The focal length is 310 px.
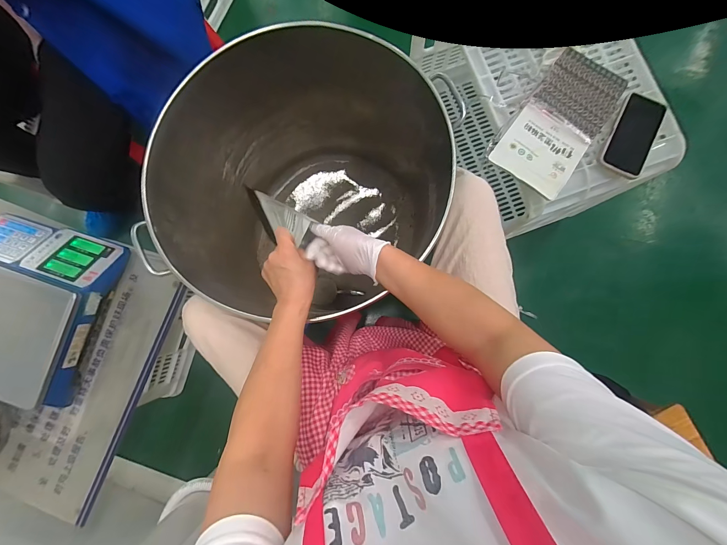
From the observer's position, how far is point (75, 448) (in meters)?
0.64

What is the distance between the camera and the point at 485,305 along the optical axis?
36.6 centimetres

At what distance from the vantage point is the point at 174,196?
61.0 centimetres

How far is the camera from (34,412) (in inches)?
25.40

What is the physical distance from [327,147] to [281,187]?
19.9 cm

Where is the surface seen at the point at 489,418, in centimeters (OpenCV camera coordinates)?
(10.5, 12.2, 25.8)

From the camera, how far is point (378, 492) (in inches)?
9.56

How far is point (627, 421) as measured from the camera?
8.32 inches

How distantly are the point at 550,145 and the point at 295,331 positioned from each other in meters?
0.56

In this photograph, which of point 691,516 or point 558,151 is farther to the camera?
point 558,151

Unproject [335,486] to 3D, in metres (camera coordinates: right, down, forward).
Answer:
(-0.024, 0.183, 0.265)

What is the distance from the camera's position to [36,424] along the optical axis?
64.5cm

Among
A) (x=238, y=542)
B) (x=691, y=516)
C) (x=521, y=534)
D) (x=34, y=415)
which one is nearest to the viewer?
(x=691, y=516)

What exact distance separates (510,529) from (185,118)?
0.70 m

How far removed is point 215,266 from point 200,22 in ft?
1.70

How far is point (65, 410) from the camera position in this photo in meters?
0.64

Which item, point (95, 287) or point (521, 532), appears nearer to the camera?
point (521, 532)

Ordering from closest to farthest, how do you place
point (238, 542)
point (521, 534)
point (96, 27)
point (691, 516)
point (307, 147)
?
point (691, 516), point (521, 534), point (238, 542), point (96, 27), point (307, 147)

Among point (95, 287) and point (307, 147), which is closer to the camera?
point (95, 287)

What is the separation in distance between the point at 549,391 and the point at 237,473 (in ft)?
1.00

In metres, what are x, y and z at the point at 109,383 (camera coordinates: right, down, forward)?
(-0.532, 0.233, 0.650)

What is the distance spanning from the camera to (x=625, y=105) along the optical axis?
23.60 inches

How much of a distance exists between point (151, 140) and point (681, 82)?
1.58 metres
